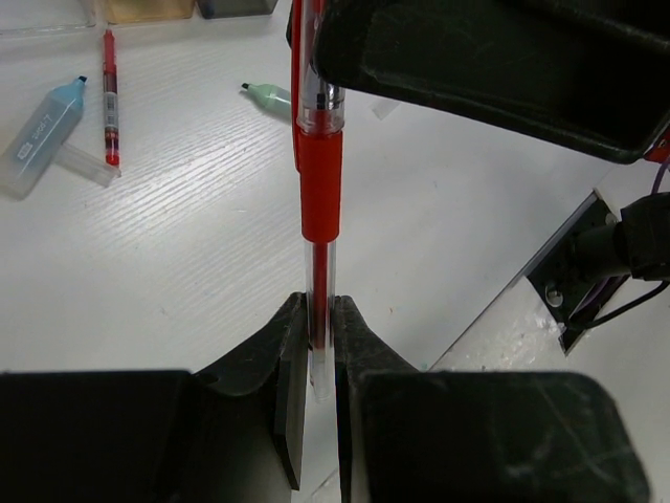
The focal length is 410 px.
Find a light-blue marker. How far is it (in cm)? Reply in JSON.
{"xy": [26, 159], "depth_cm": 28.3}
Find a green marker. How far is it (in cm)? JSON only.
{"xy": [273, 99], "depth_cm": 37.5}
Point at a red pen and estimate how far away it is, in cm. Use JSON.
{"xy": [110, 88], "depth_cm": 31.9}
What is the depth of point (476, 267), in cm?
45.2
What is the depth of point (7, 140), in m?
0.289
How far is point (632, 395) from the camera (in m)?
0.521
